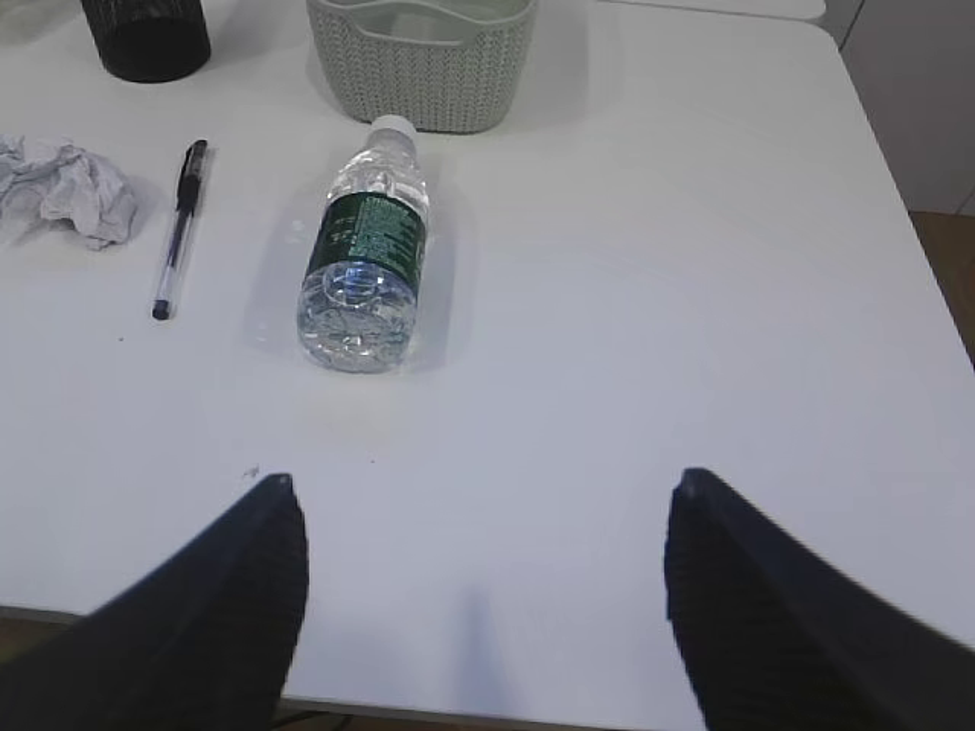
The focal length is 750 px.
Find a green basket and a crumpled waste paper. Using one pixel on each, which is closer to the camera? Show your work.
Green basket: at (421, 58), depth ≈ 47.9 cm
Crumpled waste paper: at (64, 188), depth ≈ 42.9 cm
Comparison: 42.9 < 47.9
Answer: crumpled waste paper
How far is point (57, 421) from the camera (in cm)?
37.3
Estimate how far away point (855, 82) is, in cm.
138.2
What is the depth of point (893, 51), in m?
1.328
